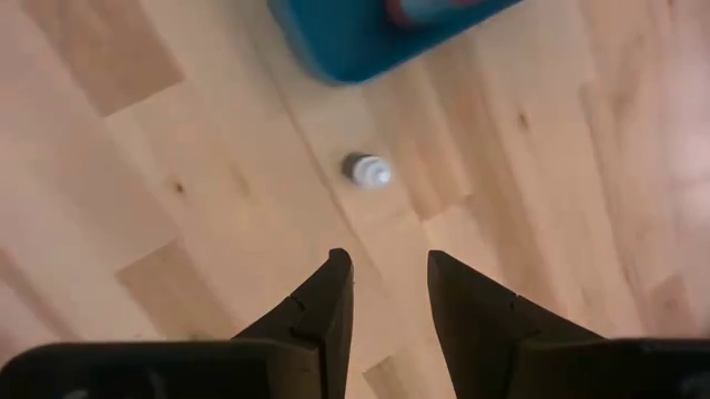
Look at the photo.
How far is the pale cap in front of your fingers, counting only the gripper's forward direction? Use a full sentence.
Along where the gripper points, the separation between its tips and the pale cap is 8.8 cm.
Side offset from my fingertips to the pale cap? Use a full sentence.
The arm's lateral step to align the jaws with the pale cap is 0.4 cm left.
